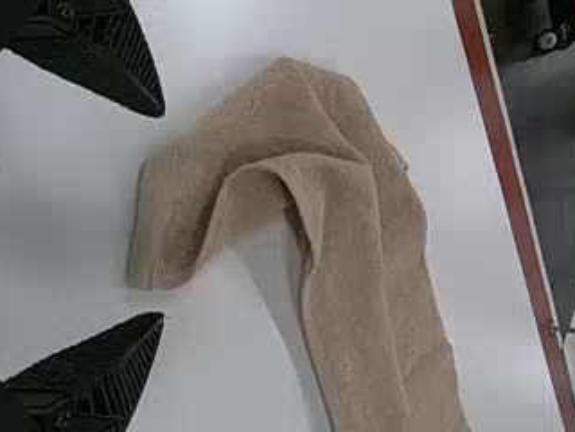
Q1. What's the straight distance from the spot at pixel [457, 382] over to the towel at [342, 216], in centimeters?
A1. 26.9

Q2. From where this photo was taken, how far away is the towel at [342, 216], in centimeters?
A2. 32.8

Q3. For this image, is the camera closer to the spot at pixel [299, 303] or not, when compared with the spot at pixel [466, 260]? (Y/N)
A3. Y

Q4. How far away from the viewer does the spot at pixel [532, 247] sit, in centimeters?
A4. 286.5

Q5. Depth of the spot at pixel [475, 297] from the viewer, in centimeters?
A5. 48.6

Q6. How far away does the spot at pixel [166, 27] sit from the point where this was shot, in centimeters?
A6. 25.3

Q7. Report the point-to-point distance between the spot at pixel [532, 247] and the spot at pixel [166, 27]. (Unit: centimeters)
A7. 329.9

